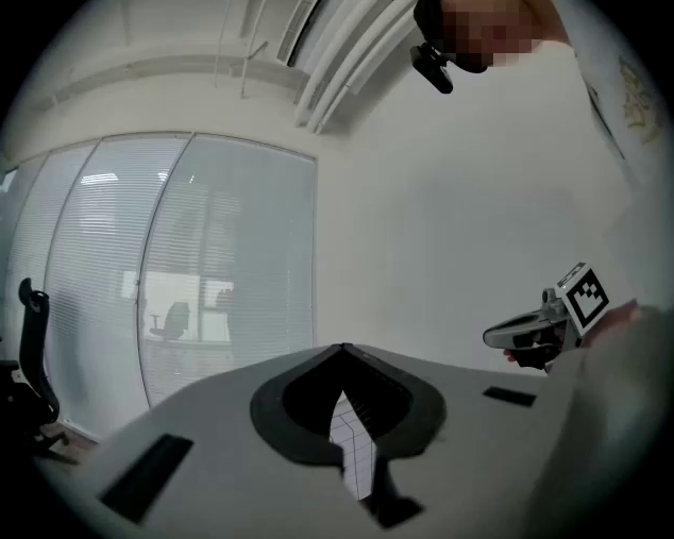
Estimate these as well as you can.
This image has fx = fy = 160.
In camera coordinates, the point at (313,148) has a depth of 1273 millimetres.
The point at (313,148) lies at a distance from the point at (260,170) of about 584 millimetres.
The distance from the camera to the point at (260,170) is 1013 millimetres.
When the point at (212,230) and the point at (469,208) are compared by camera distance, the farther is the point at (212,230).
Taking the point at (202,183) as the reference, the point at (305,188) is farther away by 367 millimetres.
